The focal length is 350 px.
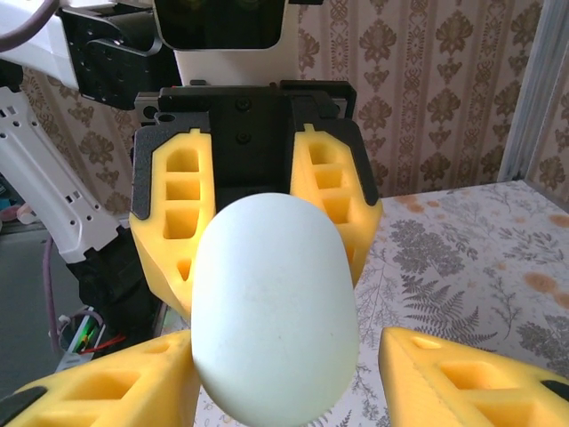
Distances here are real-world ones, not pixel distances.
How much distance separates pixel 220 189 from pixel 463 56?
0.678m

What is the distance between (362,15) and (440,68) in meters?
0.186

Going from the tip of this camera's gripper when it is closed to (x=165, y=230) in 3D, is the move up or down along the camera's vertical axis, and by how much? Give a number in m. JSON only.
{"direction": "up", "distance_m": 0.030}

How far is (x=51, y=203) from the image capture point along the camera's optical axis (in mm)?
373

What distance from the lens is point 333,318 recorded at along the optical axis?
8.3 centimetres

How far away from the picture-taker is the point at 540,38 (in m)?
0.636

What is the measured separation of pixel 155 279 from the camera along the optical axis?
106mm

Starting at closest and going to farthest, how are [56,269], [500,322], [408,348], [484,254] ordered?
[408,348]
[500,322]
[484,254]
[56,269]

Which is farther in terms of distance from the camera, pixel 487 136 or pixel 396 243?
pixel 487 136

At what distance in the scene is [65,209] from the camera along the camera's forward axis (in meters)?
0.380

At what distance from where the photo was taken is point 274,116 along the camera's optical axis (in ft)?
0.508

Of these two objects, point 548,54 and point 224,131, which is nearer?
point 224,131

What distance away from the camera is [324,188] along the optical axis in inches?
5.05

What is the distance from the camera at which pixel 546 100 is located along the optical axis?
2.233 ft

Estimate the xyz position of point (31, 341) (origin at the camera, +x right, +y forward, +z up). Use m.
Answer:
(-0.373, 0.501, -0.187)

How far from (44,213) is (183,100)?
32.6cm

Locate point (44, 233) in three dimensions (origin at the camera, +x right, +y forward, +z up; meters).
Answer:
(-0.528, 0.746, -0.044)

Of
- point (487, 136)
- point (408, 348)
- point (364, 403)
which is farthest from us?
point (487, 136)

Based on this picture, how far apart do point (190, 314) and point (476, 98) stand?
2.551ft

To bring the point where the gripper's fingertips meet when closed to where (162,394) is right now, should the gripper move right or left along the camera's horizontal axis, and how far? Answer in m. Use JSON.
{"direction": "left", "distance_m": 0.025}

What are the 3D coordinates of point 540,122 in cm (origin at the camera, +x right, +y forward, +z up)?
(52.1, 70.4, 18.6)

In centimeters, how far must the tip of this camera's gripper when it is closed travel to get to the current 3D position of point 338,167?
6.4

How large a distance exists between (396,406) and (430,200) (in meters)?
0.675

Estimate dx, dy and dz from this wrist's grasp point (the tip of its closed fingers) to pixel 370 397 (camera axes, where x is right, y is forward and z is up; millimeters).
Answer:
(92, 291, -169)

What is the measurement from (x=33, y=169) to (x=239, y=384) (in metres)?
0.388

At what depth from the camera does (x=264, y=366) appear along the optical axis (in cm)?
7.9

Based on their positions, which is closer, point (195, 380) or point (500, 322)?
point (195, 380)
